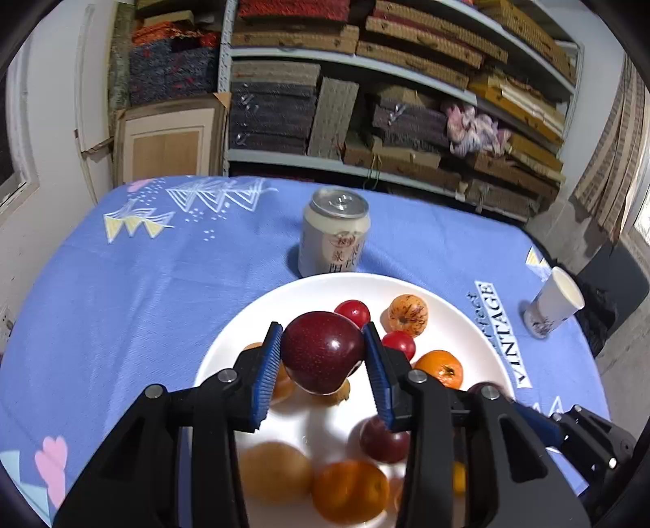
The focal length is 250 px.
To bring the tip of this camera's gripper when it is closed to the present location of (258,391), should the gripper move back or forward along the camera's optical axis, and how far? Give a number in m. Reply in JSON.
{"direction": "back", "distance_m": 0.057}

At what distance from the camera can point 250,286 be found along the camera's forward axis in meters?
0.248

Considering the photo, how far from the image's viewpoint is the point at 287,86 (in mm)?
871

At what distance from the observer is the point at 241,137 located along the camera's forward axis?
1.032m

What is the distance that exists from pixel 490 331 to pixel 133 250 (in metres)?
0.451

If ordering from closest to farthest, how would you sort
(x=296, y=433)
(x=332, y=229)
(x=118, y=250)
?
(x=296, y=433)
(x=332, y=229)
(x=118, y=250)

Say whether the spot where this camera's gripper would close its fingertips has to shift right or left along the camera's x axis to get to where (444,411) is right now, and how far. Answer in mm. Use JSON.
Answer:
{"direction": "right", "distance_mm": 36}

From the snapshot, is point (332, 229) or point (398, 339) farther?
point (332, 229)

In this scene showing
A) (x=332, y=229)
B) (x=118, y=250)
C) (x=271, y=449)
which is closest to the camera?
(x=271, y=449)

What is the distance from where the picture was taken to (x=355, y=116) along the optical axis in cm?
107.4

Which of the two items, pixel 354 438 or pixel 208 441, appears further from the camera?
pixel 354 438

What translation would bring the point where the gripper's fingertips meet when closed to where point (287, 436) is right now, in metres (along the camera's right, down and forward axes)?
(-0.023, 0.085, 0.016)

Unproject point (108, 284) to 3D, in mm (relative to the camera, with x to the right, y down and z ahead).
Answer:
(-242, 20, 208)

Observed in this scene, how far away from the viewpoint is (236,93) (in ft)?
2.878

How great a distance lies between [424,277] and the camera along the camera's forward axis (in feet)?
0.955

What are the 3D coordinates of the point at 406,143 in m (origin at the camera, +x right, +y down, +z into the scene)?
(0.400, -0.576, 1.008)

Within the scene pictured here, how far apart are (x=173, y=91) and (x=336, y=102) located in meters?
0.818

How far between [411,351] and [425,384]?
0.126 meters

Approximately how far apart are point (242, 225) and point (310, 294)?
6.06 inches

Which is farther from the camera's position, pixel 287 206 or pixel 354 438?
pixel 287 206

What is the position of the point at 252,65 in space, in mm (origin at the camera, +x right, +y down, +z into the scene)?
(-296, -882, 797)

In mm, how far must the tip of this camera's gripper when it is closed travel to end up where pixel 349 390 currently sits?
65

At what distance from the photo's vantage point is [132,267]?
9.15 inches

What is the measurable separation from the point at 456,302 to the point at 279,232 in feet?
0.781

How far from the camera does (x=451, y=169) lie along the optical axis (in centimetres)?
109.7

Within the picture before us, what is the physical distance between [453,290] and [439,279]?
24 mm

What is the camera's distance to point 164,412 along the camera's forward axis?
2.25 inches
